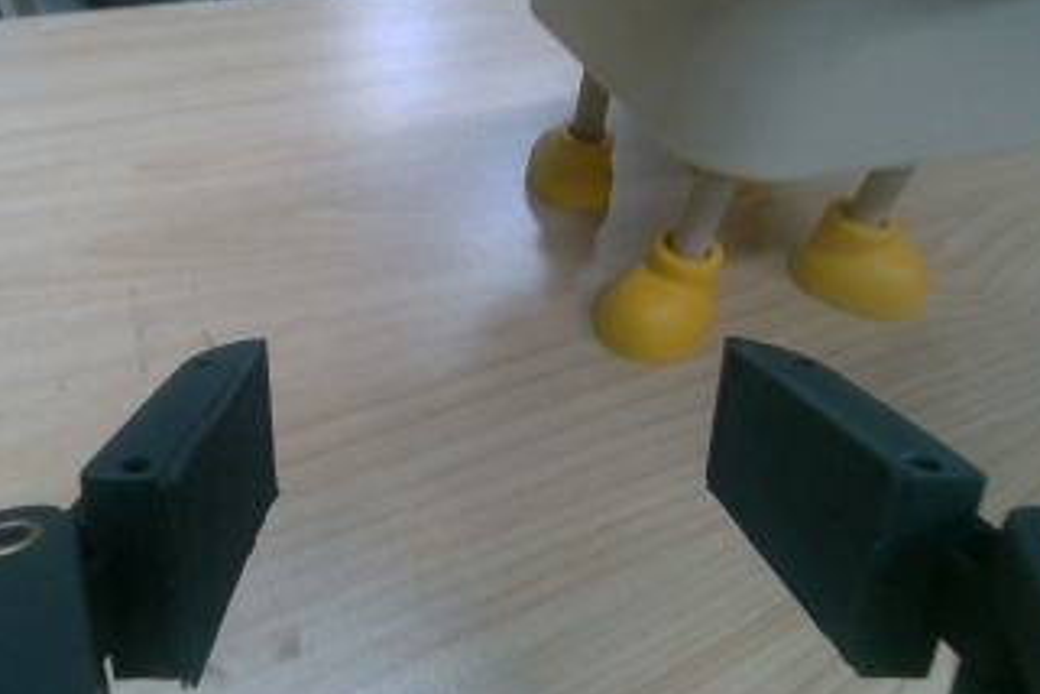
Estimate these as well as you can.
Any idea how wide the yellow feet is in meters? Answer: 0.04
